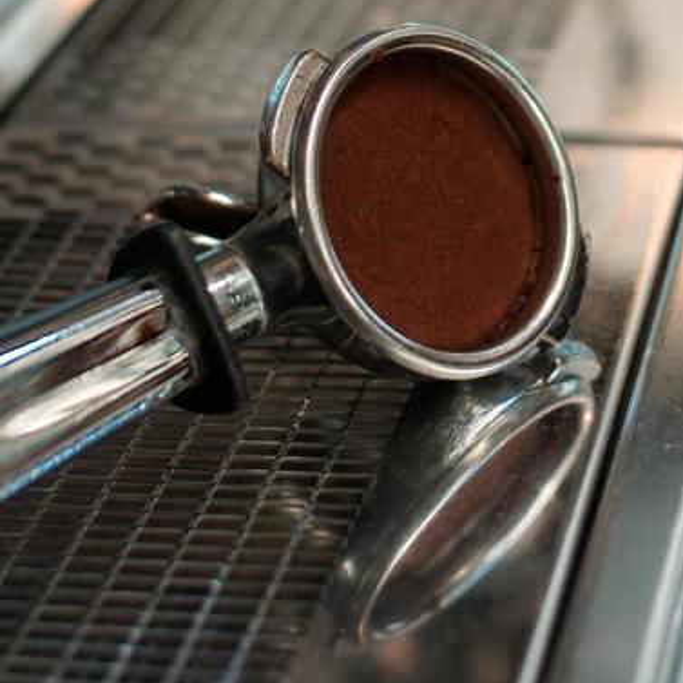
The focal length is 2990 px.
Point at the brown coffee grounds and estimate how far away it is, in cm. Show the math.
Location: (433, 205)
Edges: (375, 60), (491, 343)
Size in the image = √((491 - 375)² + (343 - 60)²) = 306 px
True size ≈ 5.7 cm
Distance from the camera = focal length · true size / size in the image = 2990 · 5.7 / 306 = 55.7 cm
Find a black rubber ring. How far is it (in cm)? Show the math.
Location: (189, 312)
Edges: (145, 225), (232, 408)
Size in the image = √((232 - 145)² + (408 - 225)²) = 203 px
True size ≈ 3.6 cm
Distance from the camera = focal length · true size / size in the image = 2990 · 3.6 / 203 = 53.0 cm
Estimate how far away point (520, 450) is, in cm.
54.1
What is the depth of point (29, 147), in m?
0.642
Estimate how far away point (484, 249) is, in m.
0.562
